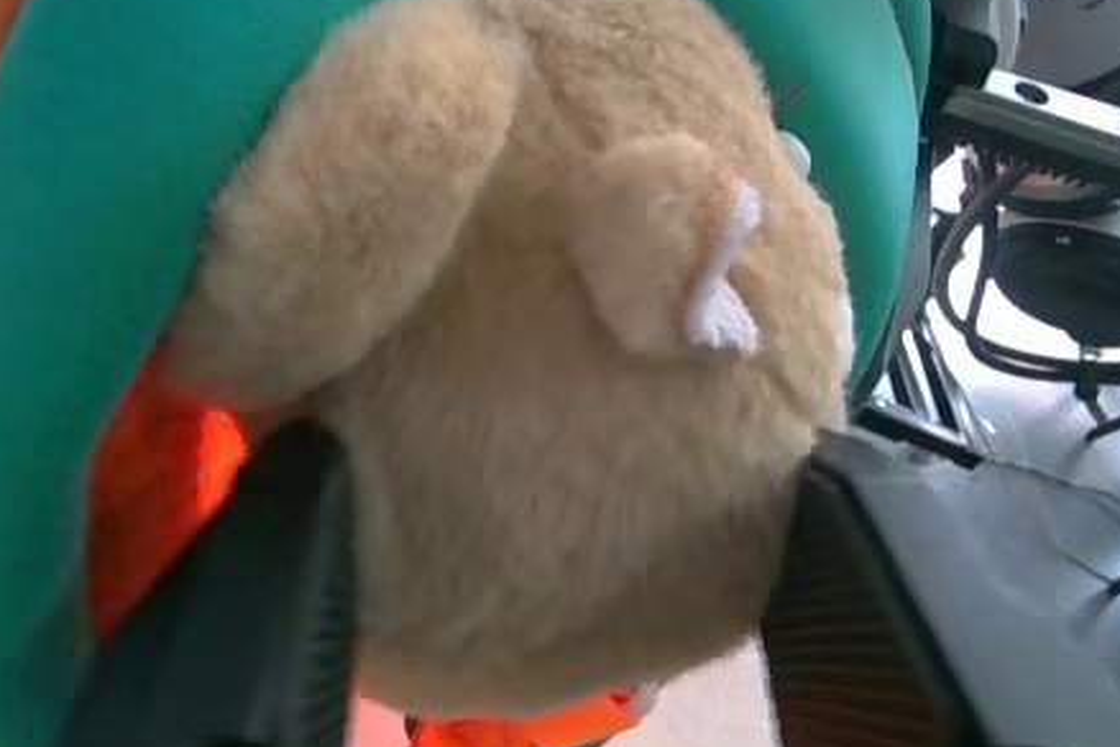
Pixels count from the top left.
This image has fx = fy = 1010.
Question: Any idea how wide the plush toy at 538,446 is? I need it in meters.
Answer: Approximately 0.051 m.

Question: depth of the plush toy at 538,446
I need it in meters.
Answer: Approximately 0.086 m.

